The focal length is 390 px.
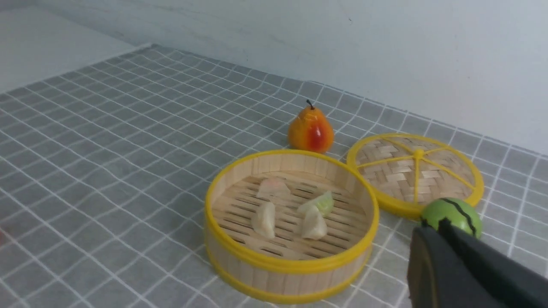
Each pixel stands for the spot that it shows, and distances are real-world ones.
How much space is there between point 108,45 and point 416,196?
906mm

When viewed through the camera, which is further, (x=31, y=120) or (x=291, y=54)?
(x=291, y=54)

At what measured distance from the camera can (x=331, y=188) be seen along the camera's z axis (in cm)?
56.3

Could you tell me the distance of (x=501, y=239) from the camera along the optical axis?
541 millimetres

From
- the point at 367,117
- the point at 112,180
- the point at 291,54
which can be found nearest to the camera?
the point at 112,180

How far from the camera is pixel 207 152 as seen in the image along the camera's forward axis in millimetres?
679

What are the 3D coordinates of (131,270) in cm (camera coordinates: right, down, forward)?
(-18.2, 13.1, 47.0)

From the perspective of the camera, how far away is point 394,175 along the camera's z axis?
608mm

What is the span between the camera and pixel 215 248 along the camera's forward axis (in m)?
0.443

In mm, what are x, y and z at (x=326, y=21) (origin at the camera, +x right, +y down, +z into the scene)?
(91, -286, 793)

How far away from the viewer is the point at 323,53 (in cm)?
83.1

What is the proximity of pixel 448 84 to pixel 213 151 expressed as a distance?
1.475 ft

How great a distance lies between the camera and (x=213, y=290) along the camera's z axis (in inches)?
17.74

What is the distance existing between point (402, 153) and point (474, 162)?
147 millimetres

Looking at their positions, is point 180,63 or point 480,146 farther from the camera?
point 180,63

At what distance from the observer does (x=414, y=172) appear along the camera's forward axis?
1.985 ft

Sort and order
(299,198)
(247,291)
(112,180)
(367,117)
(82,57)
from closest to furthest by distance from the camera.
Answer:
(247,291), (299,198), (112,180), (367,117), (82,57)

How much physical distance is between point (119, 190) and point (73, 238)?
10.1cm

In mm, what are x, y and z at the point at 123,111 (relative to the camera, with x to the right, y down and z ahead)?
(-321, -102, 791)

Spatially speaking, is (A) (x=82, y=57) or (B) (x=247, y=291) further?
(A) (x=82, y=57)

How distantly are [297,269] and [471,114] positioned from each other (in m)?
0.512

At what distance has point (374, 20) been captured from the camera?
74.3cm

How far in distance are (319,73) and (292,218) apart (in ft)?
1.466
